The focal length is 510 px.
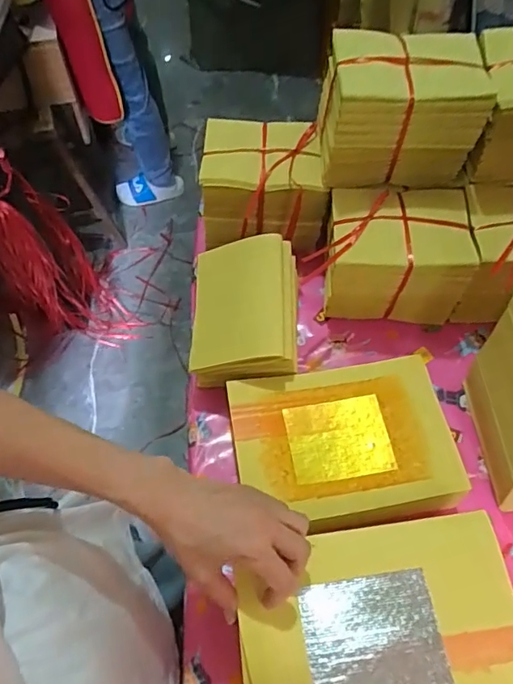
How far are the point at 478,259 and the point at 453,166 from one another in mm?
123

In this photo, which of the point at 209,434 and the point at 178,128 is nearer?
the point at 209,434

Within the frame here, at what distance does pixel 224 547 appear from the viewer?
0.376 m

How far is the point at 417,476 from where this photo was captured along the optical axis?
20.61 inches

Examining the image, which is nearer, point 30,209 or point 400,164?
point 400,164

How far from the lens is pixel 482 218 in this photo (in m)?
0.608

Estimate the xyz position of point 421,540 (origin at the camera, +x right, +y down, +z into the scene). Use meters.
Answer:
(0.143, 0.173, 0.444)

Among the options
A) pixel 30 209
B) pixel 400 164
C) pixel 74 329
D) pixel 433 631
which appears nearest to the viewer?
pixel 433 631

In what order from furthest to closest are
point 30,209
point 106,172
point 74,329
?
point 106,172 > point 74,329 > point 30,209

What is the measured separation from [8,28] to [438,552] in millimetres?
1413

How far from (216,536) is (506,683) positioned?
249mm

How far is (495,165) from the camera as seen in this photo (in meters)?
0.611

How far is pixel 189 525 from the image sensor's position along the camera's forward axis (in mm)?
379

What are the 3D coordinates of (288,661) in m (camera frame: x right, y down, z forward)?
(0.025, 0.249, 0.397)

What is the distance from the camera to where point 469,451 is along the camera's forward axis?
23.46 inches

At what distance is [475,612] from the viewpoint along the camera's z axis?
0.416m

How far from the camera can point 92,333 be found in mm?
1508

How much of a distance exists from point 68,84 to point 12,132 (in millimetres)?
187

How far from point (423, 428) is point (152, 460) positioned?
1.001 feet

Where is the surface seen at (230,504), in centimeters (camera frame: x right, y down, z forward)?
(-2.1, 12.7, 40.1)

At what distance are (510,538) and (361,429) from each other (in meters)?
0.194

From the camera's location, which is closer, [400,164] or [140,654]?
[140,654]

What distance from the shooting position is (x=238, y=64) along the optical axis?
2.051m
